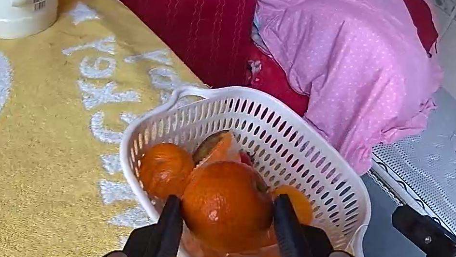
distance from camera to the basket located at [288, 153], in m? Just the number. 0.271
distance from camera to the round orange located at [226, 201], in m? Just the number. 0.108
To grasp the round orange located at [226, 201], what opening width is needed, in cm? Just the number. 3.6
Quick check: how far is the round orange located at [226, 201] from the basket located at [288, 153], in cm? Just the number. 17.3
